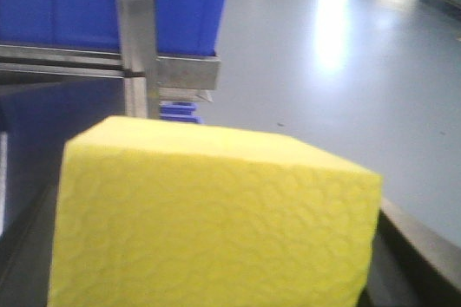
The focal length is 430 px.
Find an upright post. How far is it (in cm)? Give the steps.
Location: (135, 5)
Edges: (117, 10), (155, 8)
Size in pixels = sqrt((155 - 117)^2 + (10 - 8)^2) = 38 px
Actual size ≈ 6.4 cm
Distance from the camera = focal length * actual size / size in pixels = 430 * 6.4 / 38 = 72.4 cm
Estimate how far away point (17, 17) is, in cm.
76.6
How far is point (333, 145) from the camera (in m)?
2.169
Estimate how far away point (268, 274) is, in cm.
8.1
